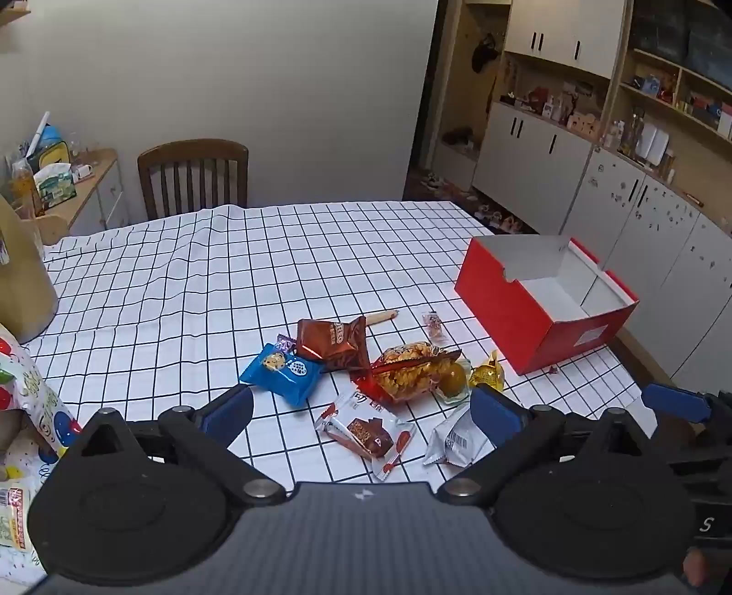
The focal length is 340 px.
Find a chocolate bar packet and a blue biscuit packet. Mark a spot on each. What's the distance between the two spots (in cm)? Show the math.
Chocolate bar packet: at (336, 346), depth ≈ 39.0 cm
Blue biscuit packet: at (278, 370), depth ≈ 35.6 cm
Difference across the image ≈ 6.5 cm
Depth difference = 39.0 − 35.6 = 3.4 cm
Distance = √(difference across the image² + depth difference²) = √(6.5² + 3.4²) = 7.3 cm
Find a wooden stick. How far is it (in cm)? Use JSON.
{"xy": [387, 315], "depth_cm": 49.3}
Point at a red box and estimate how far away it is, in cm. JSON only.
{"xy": [540, 316], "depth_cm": 39.4}
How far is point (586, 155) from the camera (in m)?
1.63
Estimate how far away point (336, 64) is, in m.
1.06
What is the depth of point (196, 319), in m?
0.44
